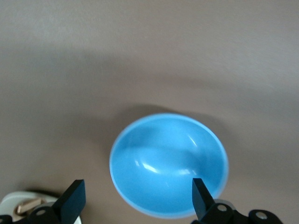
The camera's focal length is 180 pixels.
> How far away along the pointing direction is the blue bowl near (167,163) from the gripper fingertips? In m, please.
The blue bowl near (167,163): 0.096 meters.
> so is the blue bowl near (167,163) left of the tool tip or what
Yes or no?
No
